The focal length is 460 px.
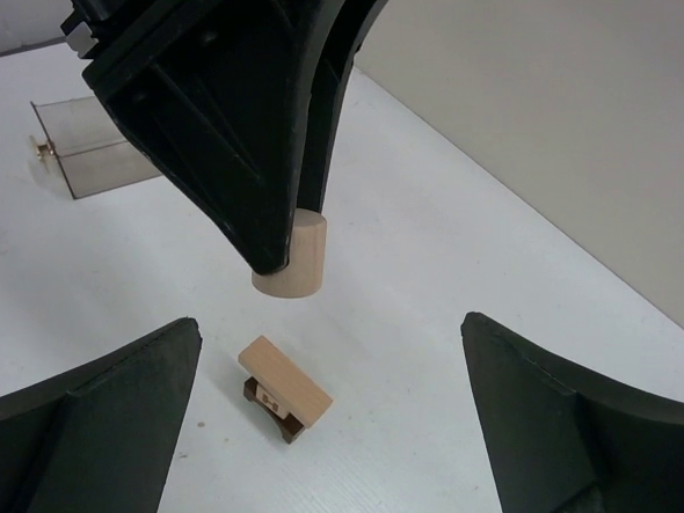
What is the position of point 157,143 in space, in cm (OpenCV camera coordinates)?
(-6.0, -3.7, 14.9)

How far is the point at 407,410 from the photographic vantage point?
415 millimetres

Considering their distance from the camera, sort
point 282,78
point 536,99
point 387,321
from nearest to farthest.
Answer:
point 282,78 < point 387,321 < point 536,99

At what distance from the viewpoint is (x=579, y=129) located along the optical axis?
1.712 ft

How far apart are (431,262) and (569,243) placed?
206mm

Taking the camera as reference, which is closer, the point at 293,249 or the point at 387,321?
the point at 293,249

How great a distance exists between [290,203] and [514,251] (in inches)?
18.25

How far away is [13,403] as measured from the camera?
0.08 m

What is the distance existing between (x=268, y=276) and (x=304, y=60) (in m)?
0.08

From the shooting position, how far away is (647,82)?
1.480ft

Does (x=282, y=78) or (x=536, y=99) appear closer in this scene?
(x=282, y=78)

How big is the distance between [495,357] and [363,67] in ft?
2.22

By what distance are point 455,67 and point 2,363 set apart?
23.08 inches

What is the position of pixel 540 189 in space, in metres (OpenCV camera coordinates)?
(0.260, -0.088, 0.595)

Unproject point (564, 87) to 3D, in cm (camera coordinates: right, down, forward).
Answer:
(24.9, -19.0, 51.1)

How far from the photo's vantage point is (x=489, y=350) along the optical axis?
121 mm

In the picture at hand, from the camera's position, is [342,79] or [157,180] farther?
[157,180]

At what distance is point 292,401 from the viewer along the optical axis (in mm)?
327

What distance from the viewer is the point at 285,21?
0.421ft

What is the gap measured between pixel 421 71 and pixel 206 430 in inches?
20.92

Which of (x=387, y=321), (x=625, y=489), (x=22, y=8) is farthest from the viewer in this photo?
(x=22, y=8)

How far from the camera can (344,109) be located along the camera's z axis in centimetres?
65.5

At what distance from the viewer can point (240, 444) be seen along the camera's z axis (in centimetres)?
37.0
